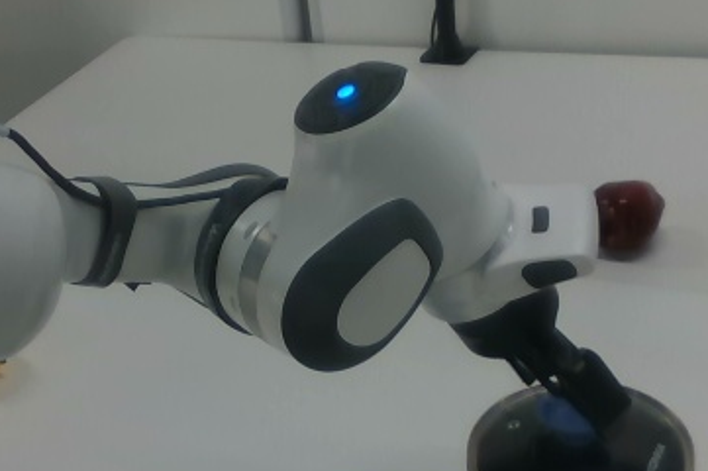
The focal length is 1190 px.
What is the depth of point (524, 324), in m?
0.788
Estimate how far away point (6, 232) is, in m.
0.549
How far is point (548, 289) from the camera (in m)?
0.794
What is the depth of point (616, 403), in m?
0.815
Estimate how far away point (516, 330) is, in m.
0.788
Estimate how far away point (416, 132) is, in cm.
67.7
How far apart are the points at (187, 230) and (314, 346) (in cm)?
12.3
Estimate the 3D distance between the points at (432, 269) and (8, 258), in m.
0.263
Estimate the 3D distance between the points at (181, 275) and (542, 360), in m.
0.255
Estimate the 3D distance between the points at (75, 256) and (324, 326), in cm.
15.2
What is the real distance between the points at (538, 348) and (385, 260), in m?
0.182
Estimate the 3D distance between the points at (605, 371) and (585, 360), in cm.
1.7
